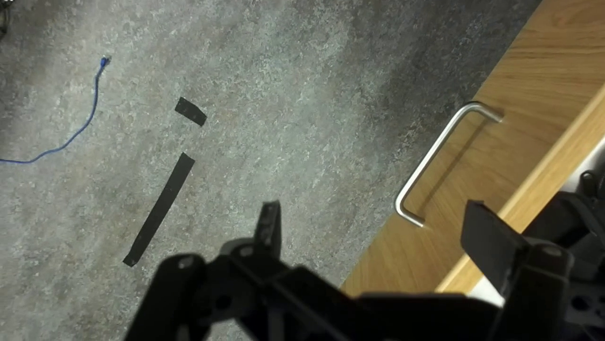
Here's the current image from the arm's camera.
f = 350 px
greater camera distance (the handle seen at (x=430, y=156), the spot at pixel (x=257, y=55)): The spot at pixel (x=257, y=55).
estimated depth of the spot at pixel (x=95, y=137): 113.4 centimeters.
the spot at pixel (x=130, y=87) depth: 107.5 centimeters.
